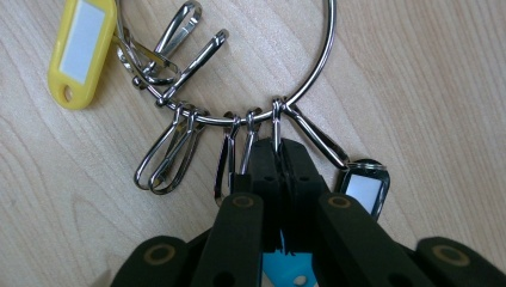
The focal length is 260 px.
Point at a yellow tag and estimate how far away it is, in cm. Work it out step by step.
Location: (88, 18)
Edge pixels: (56, 45), (104, 57)
Apparent size = √((104 − 56)² + (57 − 45)²) = 49 px
Physical size ≈ 1.8 cm
Distance = focal length × physical size / apparent size = 260 × 1.8 / 49 = 9.6 cm
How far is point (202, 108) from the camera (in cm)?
10.5
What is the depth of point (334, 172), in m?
0.112
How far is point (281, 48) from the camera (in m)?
0.103
